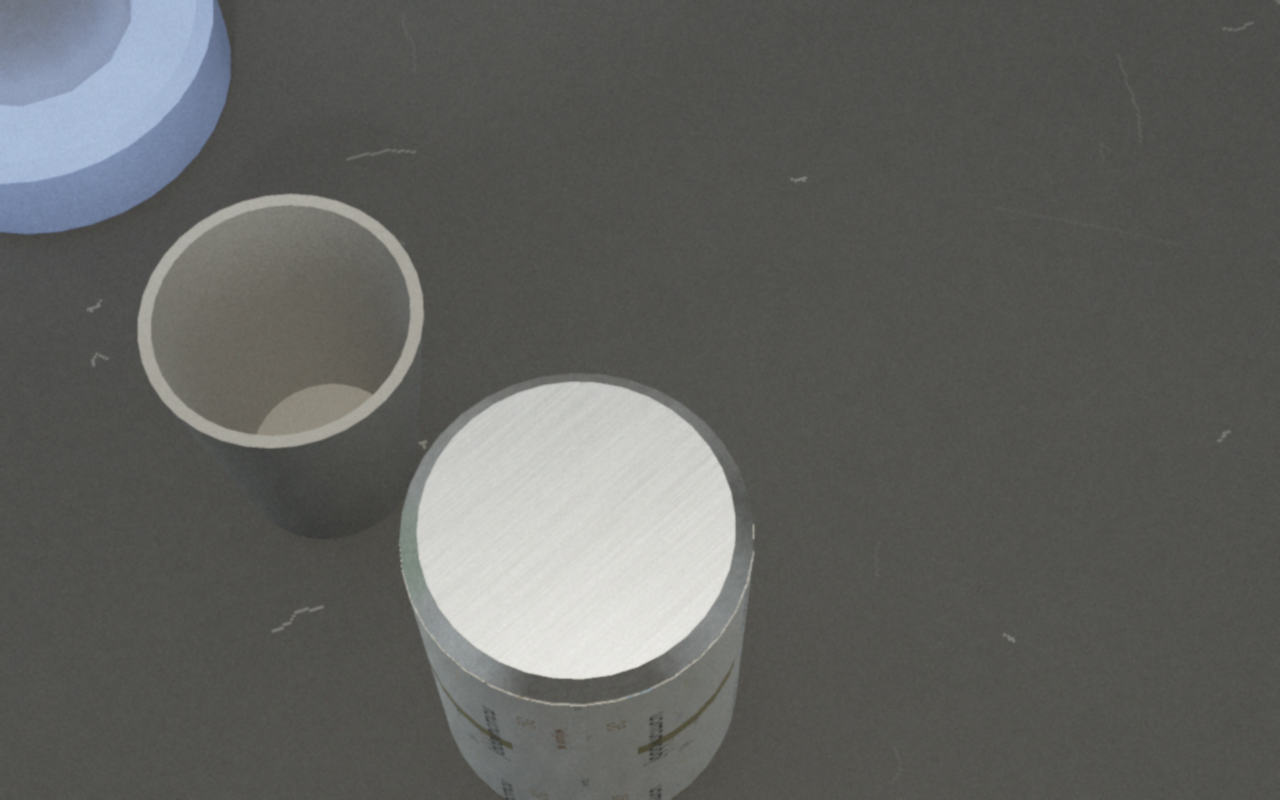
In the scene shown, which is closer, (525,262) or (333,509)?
(333,509)

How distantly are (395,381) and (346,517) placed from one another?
0.068m

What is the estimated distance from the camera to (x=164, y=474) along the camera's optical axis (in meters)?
0.557

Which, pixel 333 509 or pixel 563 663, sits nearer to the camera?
pixel 563 663

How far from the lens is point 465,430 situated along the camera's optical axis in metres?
0.441

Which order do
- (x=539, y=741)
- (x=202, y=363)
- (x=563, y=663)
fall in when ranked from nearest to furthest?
(x=563, y=663) → (x=539, y=741) → (x=202, y=363)

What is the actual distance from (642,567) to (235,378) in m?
0.156

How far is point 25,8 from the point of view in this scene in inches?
20.92

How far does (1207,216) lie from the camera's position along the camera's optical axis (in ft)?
1.932

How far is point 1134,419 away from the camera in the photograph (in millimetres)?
562

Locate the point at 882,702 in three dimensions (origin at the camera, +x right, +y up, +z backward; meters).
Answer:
(0.062, -0.077, -0.529)

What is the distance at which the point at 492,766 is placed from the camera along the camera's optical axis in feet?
1.605

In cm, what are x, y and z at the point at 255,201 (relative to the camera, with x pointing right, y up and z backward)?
(-9.2, 4.7, -49.8)

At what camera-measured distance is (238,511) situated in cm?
55.2

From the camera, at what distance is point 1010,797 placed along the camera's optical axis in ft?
1.702

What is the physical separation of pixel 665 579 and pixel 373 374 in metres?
0.153

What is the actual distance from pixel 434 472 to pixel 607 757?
0.076m

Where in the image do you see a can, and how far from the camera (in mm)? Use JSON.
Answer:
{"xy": [581, 587], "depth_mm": 426}
